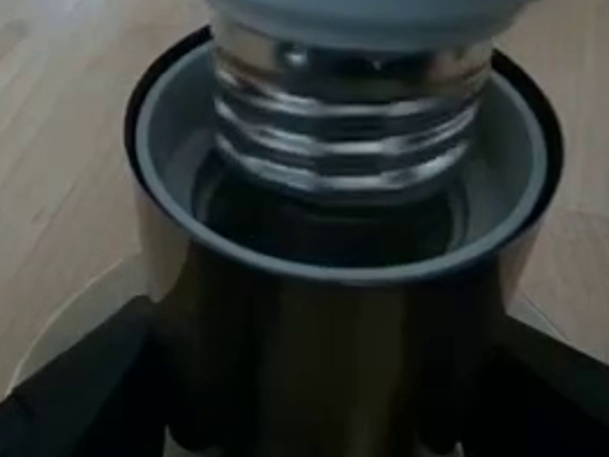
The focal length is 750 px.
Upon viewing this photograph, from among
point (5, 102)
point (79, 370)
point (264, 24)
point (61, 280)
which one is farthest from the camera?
point (5, 102)

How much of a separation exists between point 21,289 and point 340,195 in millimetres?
110

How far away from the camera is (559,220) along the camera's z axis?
0.179m

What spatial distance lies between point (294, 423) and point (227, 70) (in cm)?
3.8

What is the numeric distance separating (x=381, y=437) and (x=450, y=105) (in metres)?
0.038

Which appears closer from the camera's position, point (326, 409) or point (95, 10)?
point (326, 409)

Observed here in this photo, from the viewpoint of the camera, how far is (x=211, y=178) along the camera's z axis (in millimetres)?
71

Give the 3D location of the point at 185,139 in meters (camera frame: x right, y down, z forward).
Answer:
(-0.012, -0.009, 0.075)

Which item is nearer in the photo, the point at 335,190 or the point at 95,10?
the point at 335,190

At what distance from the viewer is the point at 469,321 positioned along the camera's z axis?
74 mm

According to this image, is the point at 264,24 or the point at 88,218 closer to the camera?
the point at 264,24

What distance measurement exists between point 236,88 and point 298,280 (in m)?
0.017

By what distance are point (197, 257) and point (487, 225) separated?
0.027 metres

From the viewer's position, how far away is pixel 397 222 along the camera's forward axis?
69 mm

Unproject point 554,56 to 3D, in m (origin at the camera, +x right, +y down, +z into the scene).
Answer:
(0.074, -0.051, 0.227)

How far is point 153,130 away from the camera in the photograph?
0.073 metres

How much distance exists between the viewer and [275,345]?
0.071 m

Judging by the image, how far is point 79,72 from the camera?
8.27 inches

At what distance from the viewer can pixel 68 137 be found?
0.623ft

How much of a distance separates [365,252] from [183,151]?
2.1 centimetres

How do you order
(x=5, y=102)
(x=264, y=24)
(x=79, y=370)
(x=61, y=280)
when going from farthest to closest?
1. (x=5, y=102)
2. (x=61, y=280)
3. (x=79, y=370)
4. (x=264, y=24)

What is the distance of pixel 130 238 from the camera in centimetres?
16.6

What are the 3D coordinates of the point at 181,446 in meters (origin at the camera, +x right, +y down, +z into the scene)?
(-0.017, 0.029, 0.101)
